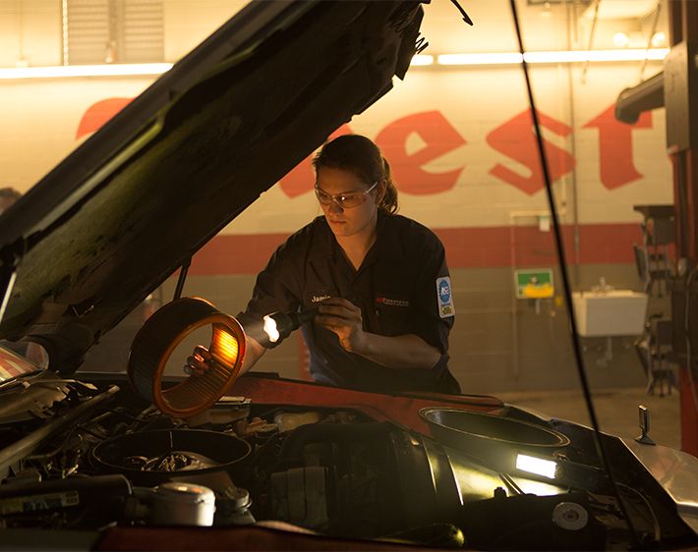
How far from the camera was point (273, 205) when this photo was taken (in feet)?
19.7

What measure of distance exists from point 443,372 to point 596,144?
4.56 m

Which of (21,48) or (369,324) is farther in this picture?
(21,48)

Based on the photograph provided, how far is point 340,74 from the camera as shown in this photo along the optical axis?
4.91ft

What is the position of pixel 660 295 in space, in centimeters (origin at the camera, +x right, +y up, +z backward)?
(175, -11, -424)

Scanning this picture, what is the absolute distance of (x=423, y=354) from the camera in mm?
2102

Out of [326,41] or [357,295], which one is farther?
[357,295]

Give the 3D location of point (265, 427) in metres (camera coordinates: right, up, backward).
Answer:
(-0.17, -0.30, -1.50)

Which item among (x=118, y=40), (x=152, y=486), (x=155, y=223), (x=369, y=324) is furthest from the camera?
(x=118, y=40)

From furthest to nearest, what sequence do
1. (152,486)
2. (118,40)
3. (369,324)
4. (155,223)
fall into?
(118,40)
(369,324)
(155,223)
(152,486)

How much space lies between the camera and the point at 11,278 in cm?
90

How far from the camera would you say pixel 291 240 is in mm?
2344

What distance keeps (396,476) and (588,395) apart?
409 millimetres

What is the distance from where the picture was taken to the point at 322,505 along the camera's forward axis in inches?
44.4

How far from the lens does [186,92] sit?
0.90 meters

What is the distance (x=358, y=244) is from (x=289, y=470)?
117 centimetres

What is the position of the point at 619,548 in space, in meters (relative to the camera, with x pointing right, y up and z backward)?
(0.37, -0.37, -1.03)

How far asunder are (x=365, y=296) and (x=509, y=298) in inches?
162

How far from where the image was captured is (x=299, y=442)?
4.25 feet

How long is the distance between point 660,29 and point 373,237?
5.13 m

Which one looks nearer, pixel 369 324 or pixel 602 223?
pixel 369 324

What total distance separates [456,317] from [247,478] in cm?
504

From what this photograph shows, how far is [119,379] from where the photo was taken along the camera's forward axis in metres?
1.81
